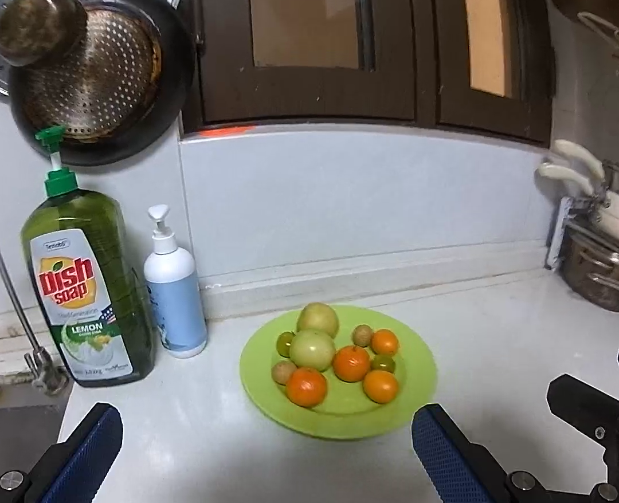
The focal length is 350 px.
Comparing the wall at (212, 194) with the spot at (468, 431), the nearer to the camera is the spot at (468, 431).
Measured from the camera, the spot at (62, 149) is 0.318 metres away.
In camera coordinates, the spot at (285, 475) has a depth of 0.259 metres.
The nearer to the camera, of the spot at (502, 87) and the tap at (43, 369), is the tap at (43, 369).
Seen from the camera, the spot at (255, 427) lies at a depth of 0.308 metres.
From where the picture was taken, the spot at (457, 107) is about 0.561 metres away.
